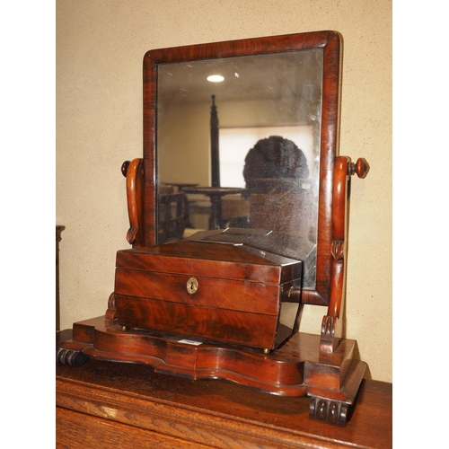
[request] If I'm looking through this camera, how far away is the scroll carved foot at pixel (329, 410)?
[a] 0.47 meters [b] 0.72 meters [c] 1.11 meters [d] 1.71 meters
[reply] c
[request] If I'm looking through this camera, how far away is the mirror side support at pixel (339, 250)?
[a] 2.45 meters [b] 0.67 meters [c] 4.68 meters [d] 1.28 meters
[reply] d
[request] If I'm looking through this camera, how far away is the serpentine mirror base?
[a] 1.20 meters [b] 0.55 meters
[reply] a
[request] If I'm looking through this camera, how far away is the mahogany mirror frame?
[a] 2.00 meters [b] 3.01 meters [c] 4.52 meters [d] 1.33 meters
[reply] d
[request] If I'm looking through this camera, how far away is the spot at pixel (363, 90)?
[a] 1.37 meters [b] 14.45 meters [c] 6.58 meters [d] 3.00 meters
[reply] a
